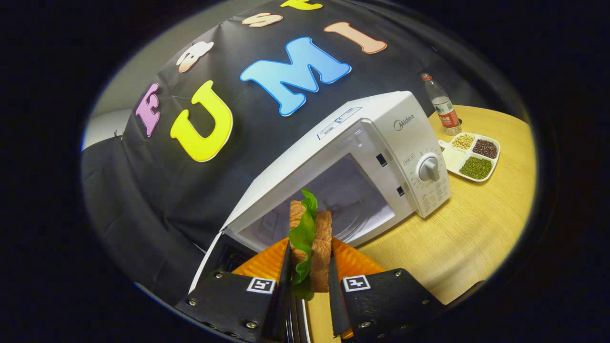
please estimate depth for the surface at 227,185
539 mm
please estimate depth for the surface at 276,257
100 mm
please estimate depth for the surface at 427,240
180 mm
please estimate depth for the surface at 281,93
445 mm
